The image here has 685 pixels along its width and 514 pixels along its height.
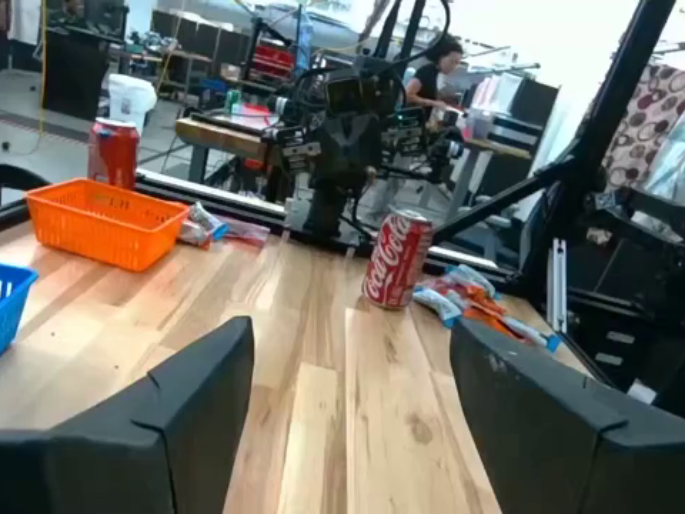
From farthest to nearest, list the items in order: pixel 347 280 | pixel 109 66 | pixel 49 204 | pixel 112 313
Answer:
1. pixel 109 66
2. pixel 347 280
3. pixel 49 204
4. pixel 112 313

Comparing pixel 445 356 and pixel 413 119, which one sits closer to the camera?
pixel 445 356

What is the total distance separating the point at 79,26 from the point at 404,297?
5.600 metres

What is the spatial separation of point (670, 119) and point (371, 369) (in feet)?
10.795

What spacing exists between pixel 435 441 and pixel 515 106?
14.487ft

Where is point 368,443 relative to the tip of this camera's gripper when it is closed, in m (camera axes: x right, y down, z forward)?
(0.016, 0.124, 0.247)

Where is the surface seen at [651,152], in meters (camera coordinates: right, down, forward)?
(1.921, -0.654, 2.977)

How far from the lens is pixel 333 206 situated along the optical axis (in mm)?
746

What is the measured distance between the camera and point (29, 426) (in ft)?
0.917

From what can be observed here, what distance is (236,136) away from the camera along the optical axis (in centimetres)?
172.7

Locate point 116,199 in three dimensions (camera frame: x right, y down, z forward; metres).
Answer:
(-0.290, -0.074, 0.575)

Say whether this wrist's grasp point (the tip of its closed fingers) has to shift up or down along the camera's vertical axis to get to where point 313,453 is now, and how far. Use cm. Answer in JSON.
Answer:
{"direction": "down", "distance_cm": 12.1}

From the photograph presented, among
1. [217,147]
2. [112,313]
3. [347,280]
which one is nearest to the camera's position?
[112,313]

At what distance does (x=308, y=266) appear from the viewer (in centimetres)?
66.5

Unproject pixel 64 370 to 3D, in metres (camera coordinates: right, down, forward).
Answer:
(-0.209, 0.085, 0.334)

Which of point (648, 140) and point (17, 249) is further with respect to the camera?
point (648, 140)

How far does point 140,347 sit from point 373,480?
0.219 meters

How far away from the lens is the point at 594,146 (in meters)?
0.711

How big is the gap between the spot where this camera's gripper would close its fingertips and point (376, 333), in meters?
0.428

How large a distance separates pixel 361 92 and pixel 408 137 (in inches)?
3.19

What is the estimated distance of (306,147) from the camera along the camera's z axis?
587mm

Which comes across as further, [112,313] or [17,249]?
[17,249]

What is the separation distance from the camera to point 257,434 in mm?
331

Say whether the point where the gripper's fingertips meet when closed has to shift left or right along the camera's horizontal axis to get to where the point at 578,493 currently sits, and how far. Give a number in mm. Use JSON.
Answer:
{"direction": "right", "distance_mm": 29}

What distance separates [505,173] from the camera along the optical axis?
13.956 feet

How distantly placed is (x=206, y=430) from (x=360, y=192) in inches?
26.54

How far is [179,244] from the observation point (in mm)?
609
